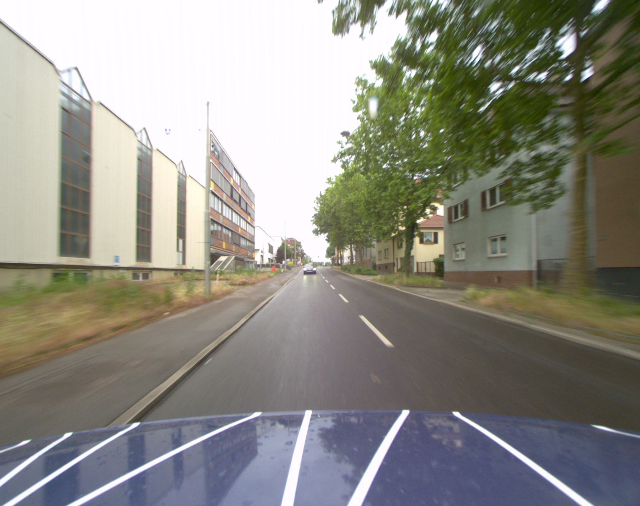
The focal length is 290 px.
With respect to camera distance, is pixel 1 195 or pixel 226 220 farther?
pixel 226 220

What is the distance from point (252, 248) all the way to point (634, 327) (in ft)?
176

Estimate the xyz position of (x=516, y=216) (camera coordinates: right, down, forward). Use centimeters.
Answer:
(1109, -202, 1693)

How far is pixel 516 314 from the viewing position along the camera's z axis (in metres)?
7.59

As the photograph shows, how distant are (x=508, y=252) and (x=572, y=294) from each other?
37.3 ft

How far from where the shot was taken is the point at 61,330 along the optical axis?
17.0 feet

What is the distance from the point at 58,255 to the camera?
12.8 metres

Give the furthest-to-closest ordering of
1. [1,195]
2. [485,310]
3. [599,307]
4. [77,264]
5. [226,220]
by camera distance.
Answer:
[226,220] → [77,264] → [1,195] → [485,310] → [599,307]

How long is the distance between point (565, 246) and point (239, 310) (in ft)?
56.2

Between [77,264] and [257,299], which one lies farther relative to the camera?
[77,264]

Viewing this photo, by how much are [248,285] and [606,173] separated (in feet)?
62.0

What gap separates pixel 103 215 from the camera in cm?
1562

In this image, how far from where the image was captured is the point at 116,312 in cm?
681

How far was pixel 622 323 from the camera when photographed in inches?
223

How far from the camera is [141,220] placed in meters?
19.4

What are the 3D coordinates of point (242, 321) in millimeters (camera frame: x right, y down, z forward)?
(-2240, 1968, 8008)

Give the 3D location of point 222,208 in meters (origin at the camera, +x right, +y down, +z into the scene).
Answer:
(-13.09, -5.89, 37.98)

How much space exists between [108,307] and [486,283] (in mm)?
20617

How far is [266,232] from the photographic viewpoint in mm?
73494

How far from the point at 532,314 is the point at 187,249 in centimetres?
2611

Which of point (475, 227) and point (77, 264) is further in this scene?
point (475, 227)

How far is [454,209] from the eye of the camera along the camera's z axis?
24075 mm

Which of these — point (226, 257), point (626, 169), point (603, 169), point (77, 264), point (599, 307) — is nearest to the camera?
point (599, 307)
